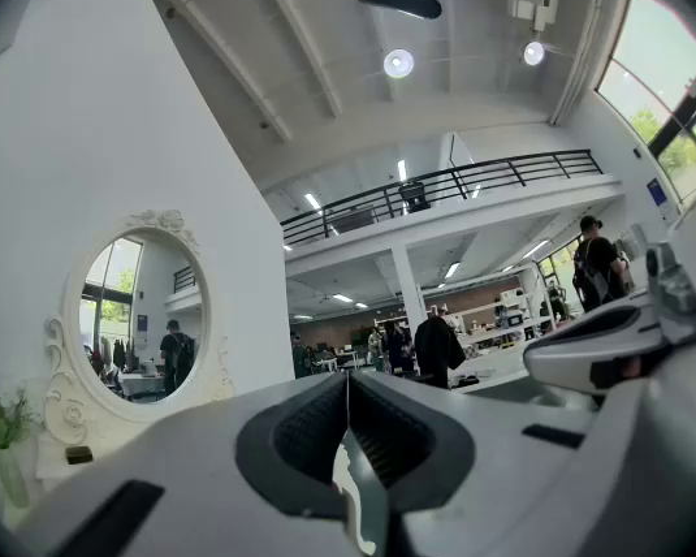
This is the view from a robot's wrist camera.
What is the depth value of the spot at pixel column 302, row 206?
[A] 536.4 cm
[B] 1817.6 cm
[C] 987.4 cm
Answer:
A
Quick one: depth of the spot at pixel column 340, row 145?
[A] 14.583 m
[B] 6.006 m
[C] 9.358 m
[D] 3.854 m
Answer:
D
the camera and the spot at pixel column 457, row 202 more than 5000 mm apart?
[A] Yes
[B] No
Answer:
B
